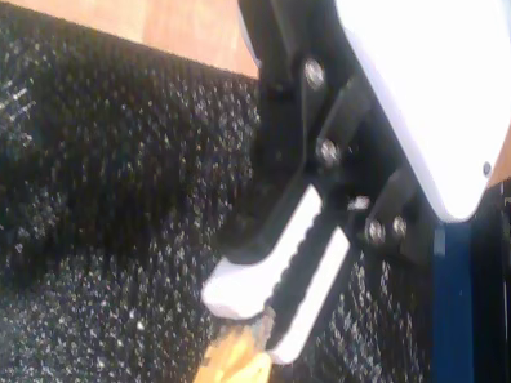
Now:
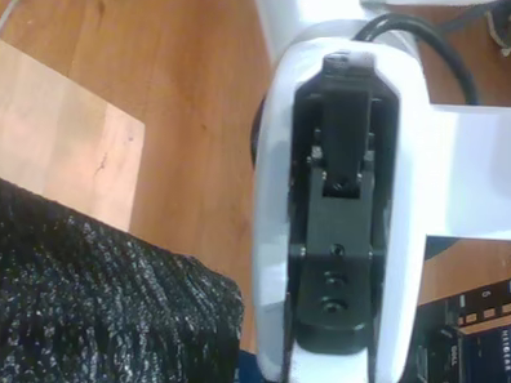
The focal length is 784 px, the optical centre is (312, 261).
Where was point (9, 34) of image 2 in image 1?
out of view
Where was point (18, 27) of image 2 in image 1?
out of view
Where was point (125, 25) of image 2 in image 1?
out of view
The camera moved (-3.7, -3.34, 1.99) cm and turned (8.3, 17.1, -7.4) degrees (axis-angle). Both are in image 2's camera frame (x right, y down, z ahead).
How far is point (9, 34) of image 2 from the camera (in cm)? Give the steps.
Match in image 1: out of view, so can't triangulate
Estimated depth ≈ 170.7 cm
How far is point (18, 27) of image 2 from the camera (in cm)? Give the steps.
Match in image 1: out of view, so can't triangulate
Estimated depth ≈ 173.1 cm
